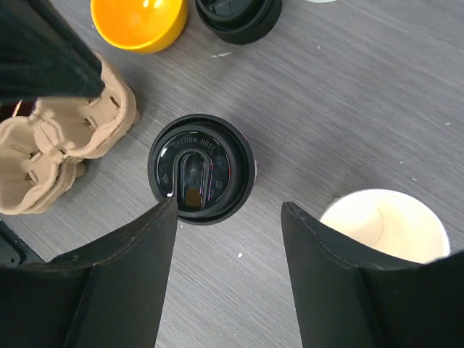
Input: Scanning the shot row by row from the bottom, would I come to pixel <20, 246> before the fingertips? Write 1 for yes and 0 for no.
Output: 1
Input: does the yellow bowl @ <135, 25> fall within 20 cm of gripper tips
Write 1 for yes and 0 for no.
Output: 0
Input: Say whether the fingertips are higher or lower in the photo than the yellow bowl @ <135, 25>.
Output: lower
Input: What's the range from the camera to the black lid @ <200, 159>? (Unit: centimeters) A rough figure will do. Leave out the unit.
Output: 22
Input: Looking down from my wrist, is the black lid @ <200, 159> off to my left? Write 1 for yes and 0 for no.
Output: 1
